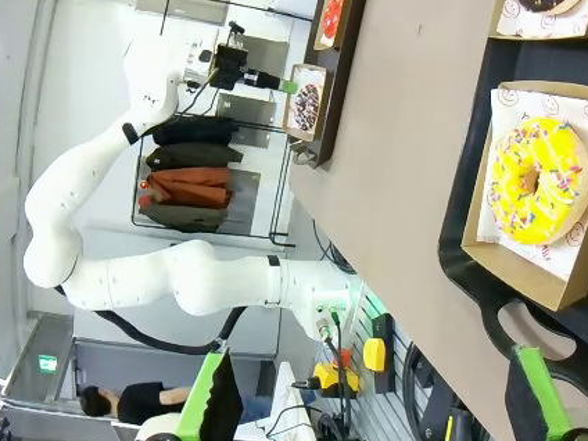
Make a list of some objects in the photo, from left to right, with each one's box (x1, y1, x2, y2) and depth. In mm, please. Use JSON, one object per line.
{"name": "dark jacket", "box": [140, 202, 227, 233], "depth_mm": 4135}
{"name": "dark jacket", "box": [146, 143, 243, 172], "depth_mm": 3928}
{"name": "orange jacket", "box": [147, 168, 233, 209], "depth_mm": 4043}
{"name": "dark jacket", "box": [151, 116, 239, 146], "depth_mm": 3936}
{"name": "cardboard box", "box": [282, 64, 331, 141], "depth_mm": 907}
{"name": "chocolate frosted donut", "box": [293, 83, 320, 132], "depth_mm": 980}

